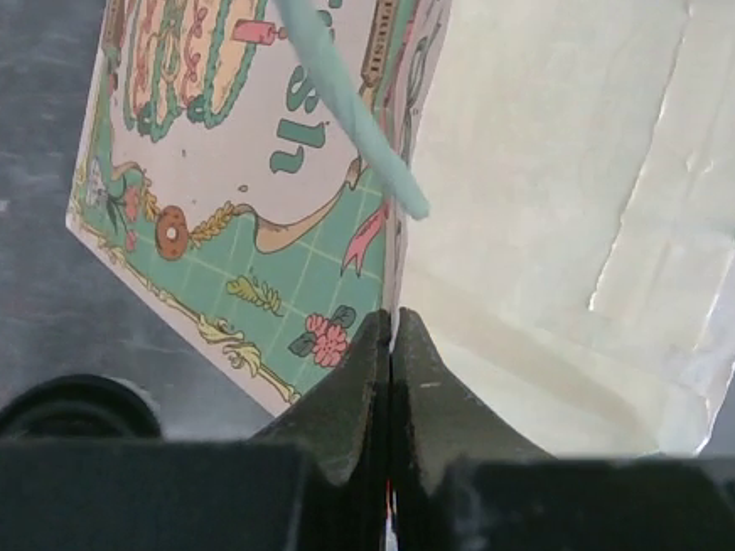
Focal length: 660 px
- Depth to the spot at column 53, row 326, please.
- Approximately 43.2 cm.
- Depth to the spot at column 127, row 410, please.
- Approximately 33.0 cm.
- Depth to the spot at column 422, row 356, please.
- Approximately 11.2 cm.
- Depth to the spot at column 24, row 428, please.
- Approximately 31.6 cm.
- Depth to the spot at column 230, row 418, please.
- Approximately 45.3 cm.
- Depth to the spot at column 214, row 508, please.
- Approximately 3.3 cm.
